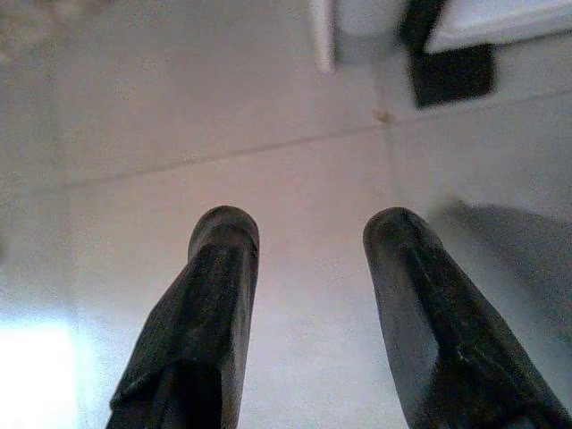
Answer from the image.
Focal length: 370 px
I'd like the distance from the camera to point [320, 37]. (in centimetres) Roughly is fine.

Roughly 49 cm.

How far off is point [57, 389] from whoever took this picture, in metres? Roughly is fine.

Around 0.61 m.

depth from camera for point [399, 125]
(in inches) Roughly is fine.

Looks like 22 in.

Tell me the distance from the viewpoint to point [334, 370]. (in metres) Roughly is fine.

That's 0.54 m.

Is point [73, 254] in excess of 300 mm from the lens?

Yes.

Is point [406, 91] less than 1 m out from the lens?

Yes.

